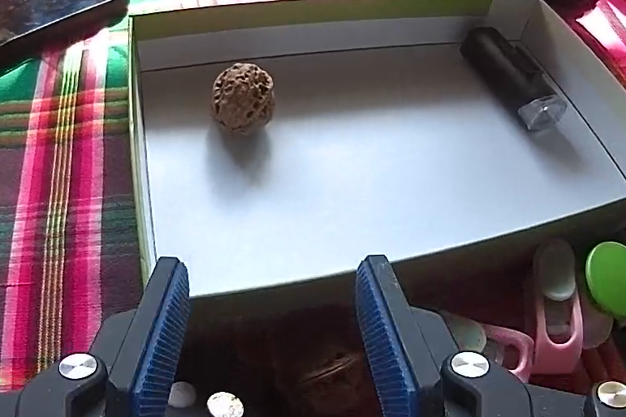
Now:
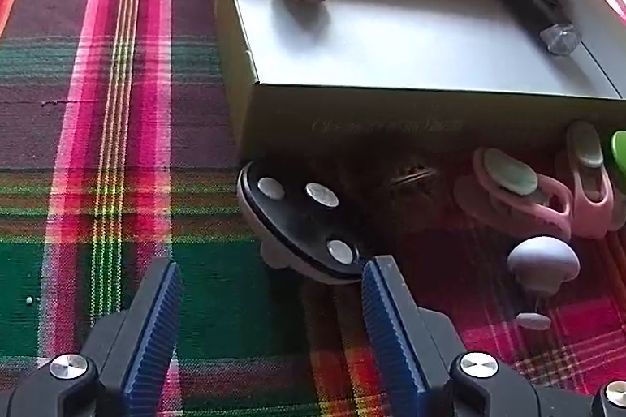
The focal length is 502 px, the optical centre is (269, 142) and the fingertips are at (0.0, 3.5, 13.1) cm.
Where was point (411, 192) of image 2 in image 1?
[328, 385]
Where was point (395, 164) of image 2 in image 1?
[312, 357]
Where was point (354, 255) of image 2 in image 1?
out of view
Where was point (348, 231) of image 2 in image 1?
out of view
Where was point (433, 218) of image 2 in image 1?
[354, 403]
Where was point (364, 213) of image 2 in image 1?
[286, 399]
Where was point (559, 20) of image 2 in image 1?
[538, 93]
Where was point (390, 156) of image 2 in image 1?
[311, 341]
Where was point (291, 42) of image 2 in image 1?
[225, 190]
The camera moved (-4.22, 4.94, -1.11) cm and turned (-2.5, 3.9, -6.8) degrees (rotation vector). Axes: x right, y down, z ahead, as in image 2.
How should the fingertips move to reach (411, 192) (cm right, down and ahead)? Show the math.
In image 1: (328, 385)
Lens distortion: too large to triangulate
Depth by eye ≈ 14.5 cm
Right of the camera = (x − centre x) × depth / focal length = (411 − 269) × 14.5 / 502 = 4.1 cm
Down from the camera = (y − centre y) × depth / focal length = (192 − 142) × 14.5 / 502 = 1.4 cm
Offset = (right, down, depth) − fingertips = (4.1, 1.4, 14.5) − (0.0, 3.5, 13.1) = (4.1, -2.1, 1.4) cm
Would closing now pinch that exact spot? no
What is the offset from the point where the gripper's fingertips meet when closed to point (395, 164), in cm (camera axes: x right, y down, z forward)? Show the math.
In image 1: (312, 357)
Lens distortion: noticeable, but triangulation still works here
With the camera's turn undone = (312, 357) rotated by (2.5, -3.9, 6.8) degrees = (253, 333)
Shift in y = 333 − 164 = 169 px
Pixels from centre = 333 − 142 = 191 px
Depth = (focal length × move down − pixels from centre × move ahead) / shift = (502 × 4.94 − 191 × (-1.11)) / 169 = (2479.88 − (-212.01)) / 169 = 2691.89 / 169 = 15.9 cm
Right of the camera = (x − centre x) × depth / focal length = (395 − 269) × 15.9 / 502 = 4.0 cm
Down from the camera = (y − centre y) × depth / focal length = (164 − 142) × 15.9 / 502 = 0.7 cm
Offset = (right, down, depth) − fingertips = (4.0, 0.7, 15.9) − (0.0, 3.5, 13.1) = (4.0, -2.8, 2.8) cm
Would closing now pinch that exact spot? no
